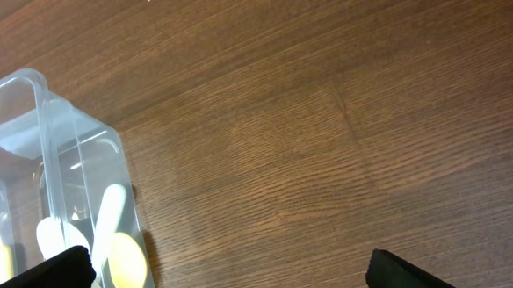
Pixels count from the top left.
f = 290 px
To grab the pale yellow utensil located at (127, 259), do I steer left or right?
left

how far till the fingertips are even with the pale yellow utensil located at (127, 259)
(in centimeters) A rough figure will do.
roughly 11 centimetres

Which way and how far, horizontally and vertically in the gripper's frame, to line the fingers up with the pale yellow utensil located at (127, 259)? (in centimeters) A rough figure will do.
8 centimetres left, 10 centimetres down

